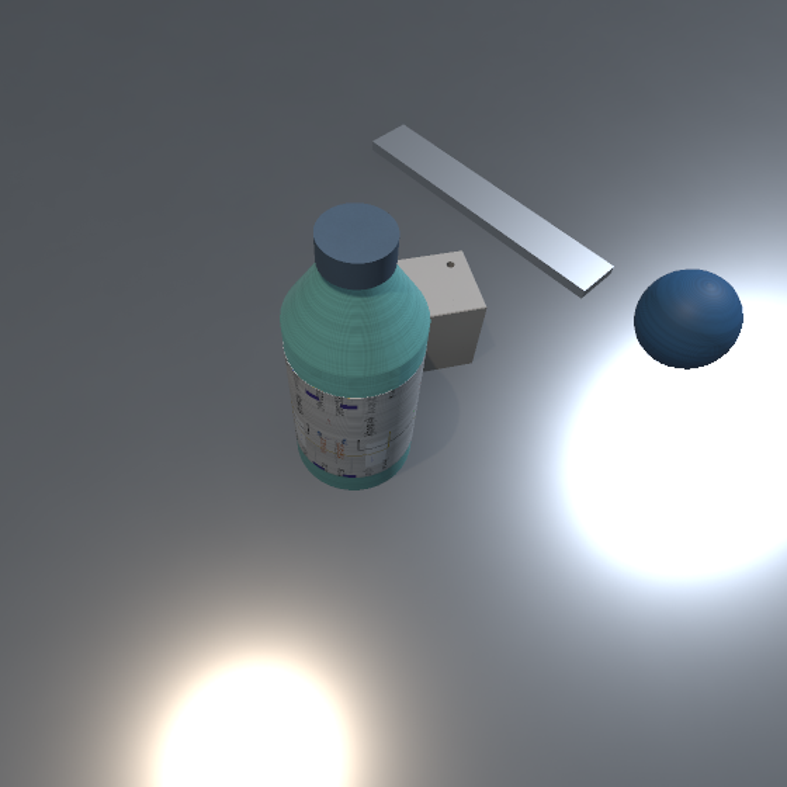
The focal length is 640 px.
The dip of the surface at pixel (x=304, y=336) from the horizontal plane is 59 deg.
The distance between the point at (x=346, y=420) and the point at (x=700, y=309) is 8.0 inches.
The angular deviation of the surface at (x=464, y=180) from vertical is 90 deg.
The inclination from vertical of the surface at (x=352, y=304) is 31 deg.
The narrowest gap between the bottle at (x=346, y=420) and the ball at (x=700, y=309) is 5.5 inches.
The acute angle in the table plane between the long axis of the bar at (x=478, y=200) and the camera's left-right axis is 46 deg.
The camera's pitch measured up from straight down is 33 deg.
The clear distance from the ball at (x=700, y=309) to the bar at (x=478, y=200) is 1.4 inches.
